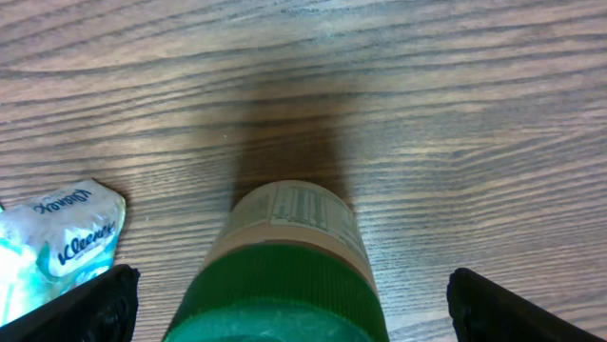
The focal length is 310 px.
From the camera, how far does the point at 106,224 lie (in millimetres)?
137

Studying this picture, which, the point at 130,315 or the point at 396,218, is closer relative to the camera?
the point at 130,315

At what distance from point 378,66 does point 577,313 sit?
0.174 m

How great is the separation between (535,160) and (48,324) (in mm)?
184

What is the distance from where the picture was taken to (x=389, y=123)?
0.141m

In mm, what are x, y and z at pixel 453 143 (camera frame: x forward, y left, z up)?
(143, -69, 13)

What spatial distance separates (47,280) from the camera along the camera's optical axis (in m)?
0.115

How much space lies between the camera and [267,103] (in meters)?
0.140

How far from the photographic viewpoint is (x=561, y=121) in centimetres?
13.8

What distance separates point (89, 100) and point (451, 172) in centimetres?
17.3

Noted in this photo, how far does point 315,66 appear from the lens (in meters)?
0.134

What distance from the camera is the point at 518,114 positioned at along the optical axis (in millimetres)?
138

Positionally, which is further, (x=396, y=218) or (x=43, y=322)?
(x=396, y=218)

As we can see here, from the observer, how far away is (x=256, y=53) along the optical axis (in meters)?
0.133

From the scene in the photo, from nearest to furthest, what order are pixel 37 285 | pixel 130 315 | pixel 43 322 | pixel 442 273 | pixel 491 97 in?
pixel 43 322 < pixel 130 315 < pixel 37 285 < pixel 491 97 < pixel 442 273

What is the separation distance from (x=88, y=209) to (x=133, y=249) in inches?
1.63

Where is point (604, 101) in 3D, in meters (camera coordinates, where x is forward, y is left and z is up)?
(0.135, -0.132, 0.030)

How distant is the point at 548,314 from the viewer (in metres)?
0.066

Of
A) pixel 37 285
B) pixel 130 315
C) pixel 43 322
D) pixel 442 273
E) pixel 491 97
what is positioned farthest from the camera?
pixel 442 273

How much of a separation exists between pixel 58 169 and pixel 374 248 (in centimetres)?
16.5

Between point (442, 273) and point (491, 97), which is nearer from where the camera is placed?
point (491, 97)

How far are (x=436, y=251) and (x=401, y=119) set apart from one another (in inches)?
2.83

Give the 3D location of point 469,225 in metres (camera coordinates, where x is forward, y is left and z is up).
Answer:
(0.155, -0.083, -0.027)
